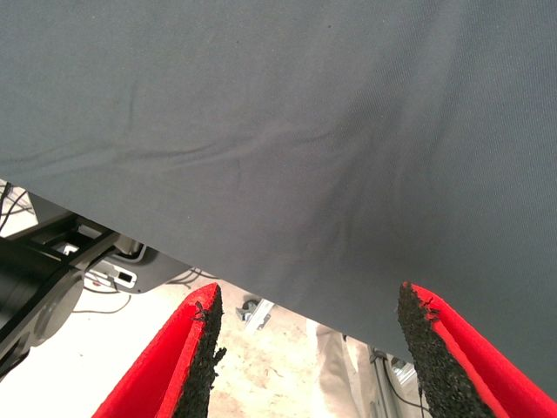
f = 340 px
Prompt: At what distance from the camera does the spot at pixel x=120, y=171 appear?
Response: 22.9 centimetres.

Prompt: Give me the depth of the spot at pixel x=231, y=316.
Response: 145.4 centimetres.

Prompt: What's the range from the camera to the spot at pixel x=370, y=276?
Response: 25.9 centimetres.

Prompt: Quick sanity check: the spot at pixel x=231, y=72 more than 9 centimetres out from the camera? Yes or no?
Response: Yes.

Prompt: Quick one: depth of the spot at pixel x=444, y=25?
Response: 18.3 centimetres.

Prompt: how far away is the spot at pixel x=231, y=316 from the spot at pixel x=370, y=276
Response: 128.8 centimetres.

